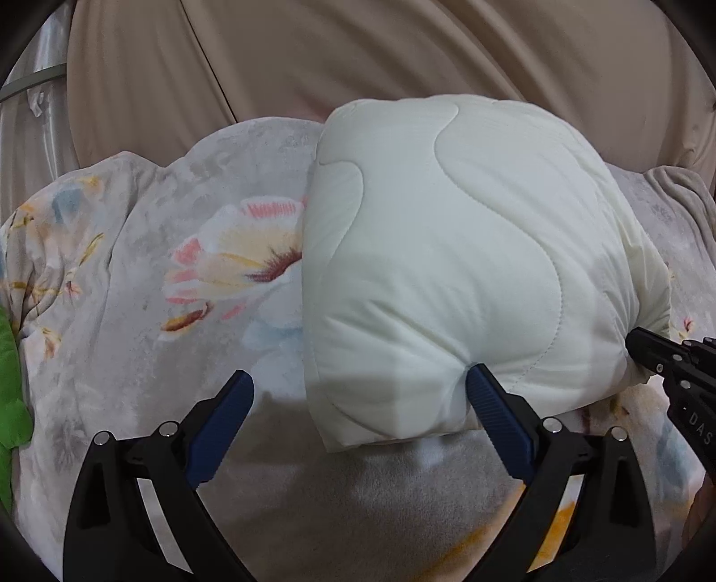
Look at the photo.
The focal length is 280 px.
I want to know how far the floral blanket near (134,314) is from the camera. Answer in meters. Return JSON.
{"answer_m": 0.208}

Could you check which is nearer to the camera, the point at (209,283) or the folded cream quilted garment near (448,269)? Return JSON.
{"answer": "folded cream quilted garment near (448,269)"}

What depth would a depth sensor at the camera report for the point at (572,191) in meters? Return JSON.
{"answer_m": 0.094}

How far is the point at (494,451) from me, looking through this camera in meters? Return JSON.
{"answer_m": 0.116}

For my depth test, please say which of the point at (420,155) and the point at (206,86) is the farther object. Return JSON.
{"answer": "point at (206,86)"}

